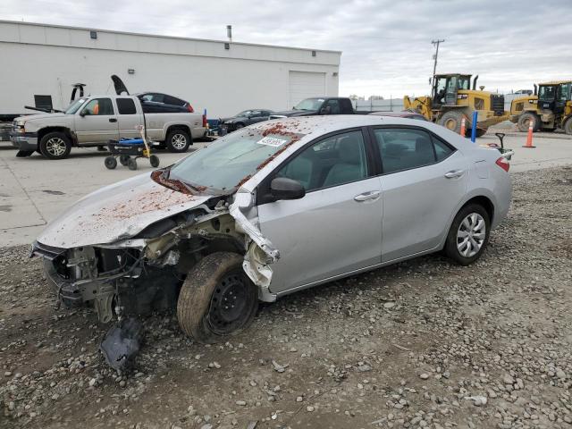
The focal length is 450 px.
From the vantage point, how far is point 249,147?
3914mm

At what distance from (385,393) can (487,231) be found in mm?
2664

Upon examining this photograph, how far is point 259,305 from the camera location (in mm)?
3832

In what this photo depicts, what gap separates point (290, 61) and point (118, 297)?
92.9 feet

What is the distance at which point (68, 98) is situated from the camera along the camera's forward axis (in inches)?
881

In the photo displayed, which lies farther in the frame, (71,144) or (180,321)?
(71,144)

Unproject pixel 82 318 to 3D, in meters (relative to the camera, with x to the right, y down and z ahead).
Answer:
(-1.63, 0.84, 3.62)

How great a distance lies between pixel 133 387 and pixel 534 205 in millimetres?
7181

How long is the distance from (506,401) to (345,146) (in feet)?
7.23

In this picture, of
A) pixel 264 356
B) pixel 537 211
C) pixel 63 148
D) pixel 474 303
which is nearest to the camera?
pixel 264 356

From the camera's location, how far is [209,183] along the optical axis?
3.59 m

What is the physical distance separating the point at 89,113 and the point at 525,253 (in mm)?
12329

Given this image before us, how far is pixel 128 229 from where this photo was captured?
287 cm

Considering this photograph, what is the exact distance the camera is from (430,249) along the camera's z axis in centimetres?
432

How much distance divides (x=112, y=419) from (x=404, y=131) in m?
3.30

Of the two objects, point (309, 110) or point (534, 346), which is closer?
point (534, 346)

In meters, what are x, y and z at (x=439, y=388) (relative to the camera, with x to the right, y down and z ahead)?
(0.94, 1.07, 2.77)

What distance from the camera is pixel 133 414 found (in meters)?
2.56

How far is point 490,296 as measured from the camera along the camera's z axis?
4.02 meters

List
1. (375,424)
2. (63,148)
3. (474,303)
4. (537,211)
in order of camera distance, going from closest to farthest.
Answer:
(375,424)
(474,303)
(537,211)
(63,148)

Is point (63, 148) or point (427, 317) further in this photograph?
point (63, 148)

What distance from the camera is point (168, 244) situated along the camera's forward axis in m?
3.00

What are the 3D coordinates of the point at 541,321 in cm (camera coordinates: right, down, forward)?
(203, 85, 357)
